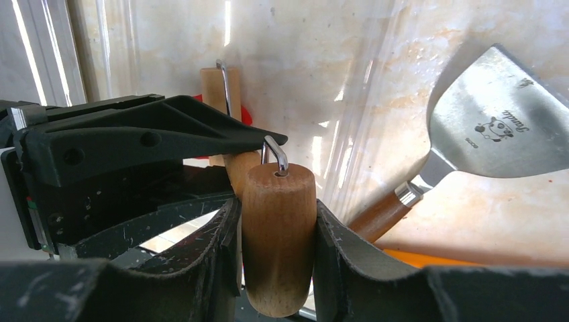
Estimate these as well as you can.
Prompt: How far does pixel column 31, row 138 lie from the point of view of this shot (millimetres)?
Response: Approximately 112mm

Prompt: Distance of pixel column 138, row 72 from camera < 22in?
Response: Yes

